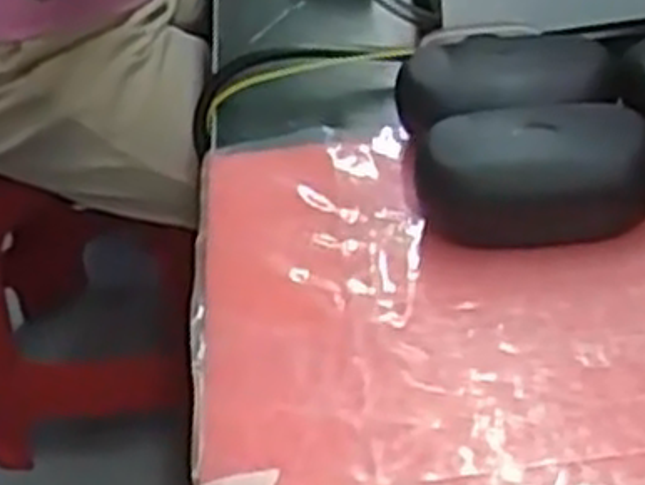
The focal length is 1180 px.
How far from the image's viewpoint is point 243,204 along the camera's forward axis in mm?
461

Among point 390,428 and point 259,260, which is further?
point 259,260

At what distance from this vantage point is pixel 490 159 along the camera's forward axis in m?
0.413

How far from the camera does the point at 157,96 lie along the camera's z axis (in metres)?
1.071

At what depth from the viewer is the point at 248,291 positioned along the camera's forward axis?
0.417m

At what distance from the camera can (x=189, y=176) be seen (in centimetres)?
105.8

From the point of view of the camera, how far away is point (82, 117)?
103.8cm

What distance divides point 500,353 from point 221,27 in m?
0.309

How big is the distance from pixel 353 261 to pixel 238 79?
0.508ft

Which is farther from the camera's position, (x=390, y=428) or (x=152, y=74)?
(x=152, y=74)

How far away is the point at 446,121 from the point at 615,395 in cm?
12.8

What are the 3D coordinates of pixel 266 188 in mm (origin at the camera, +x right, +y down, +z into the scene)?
(-22, -22, 468)

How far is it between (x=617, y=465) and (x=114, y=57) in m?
0.800

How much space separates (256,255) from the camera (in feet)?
1.424

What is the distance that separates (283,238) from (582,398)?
135mm

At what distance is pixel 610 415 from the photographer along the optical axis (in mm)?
347

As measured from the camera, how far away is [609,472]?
0.331 meters

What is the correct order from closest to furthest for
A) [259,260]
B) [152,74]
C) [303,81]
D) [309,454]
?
1. [309,454]
2. [259,260]
3. [303,81]
4. [152,74]

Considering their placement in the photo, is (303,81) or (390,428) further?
(303,81)

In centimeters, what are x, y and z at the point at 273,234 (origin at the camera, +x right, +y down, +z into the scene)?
(-1.8, -0.3, 44.4)

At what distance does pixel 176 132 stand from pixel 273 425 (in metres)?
0.721

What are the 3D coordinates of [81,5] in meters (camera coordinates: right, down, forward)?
(-0.216, -0.212, 1.069)

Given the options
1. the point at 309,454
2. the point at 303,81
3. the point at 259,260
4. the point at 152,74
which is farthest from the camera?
the point at 152,74
